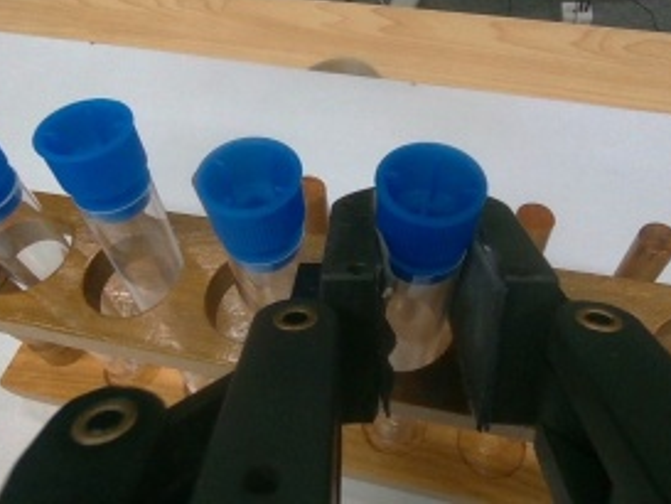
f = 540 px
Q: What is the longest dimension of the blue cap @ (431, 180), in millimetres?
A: 21
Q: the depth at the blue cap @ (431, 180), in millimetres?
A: 79
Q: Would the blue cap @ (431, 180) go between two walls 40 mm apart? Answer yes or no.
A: Yes.
